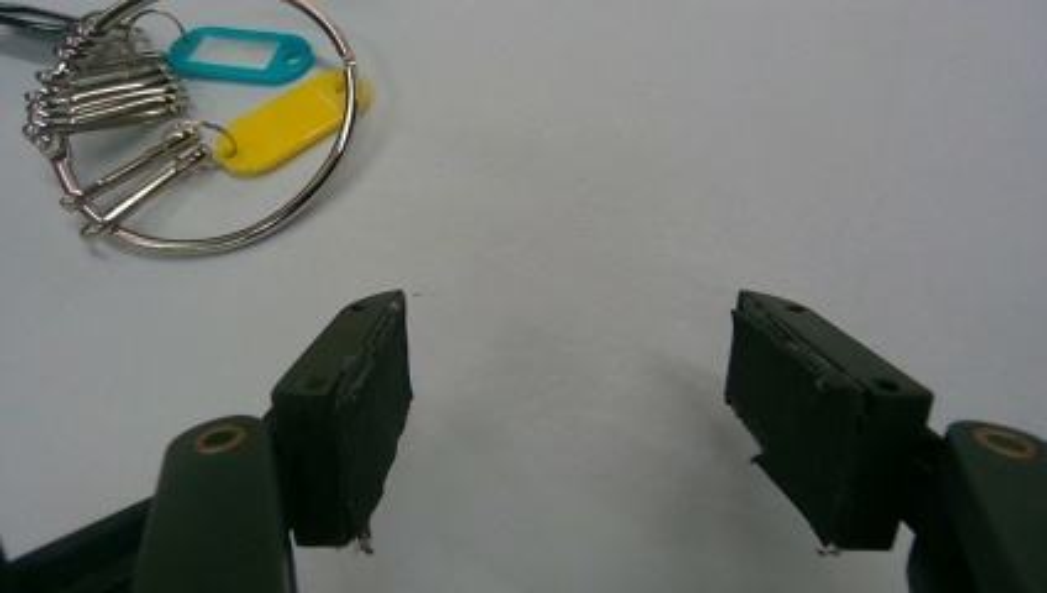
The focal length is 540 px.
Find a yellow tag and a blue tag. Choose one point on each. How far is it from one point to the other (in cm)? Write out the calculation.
Yellow tag: pixel (282, 129), depth ≈ 15.5 cm
Blue tag: pixel (290, 65), depth ≈ 17.0 cm
Gap in the image plane ≈ 2.6 cm
Depth gap = 17.0 - 15.5 = 1.5 cm
Distance = √(gap in the image plane² + depth gap²) = √(2.6² + 1.5²) = 3.0 cm
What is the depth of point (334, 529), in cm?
6.6
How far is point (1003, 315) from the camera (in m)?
0.12
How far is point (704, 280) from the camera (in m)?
0.13
